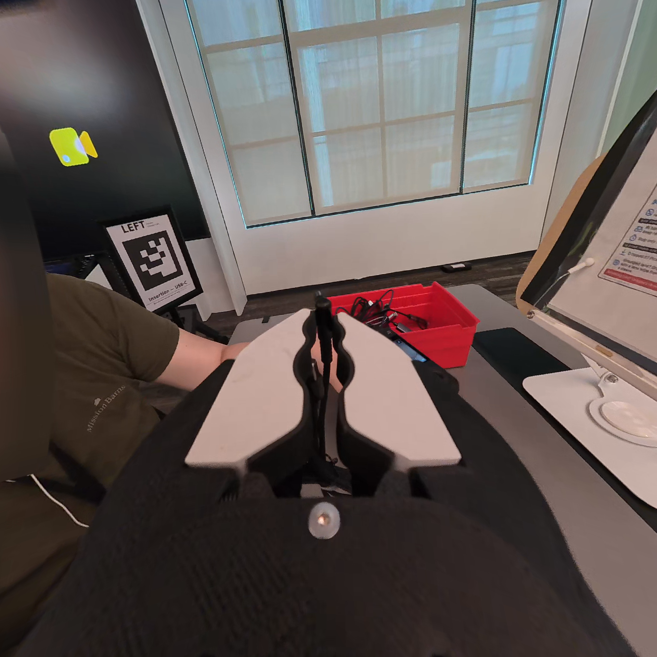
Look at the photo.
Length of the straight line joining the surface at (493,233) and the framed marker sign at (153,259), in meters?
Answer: 3.293 meters
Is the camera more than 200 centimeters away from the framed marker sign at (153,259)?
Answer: nope
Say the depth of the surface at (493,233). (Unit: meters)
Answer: 3.018 meters
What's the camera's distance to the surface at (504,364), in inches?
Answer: 20.5 inches
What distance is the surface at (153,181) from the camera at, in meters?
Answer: 1.298 meters
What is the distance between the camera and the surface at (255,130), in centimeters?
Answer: 249.3 centimeters
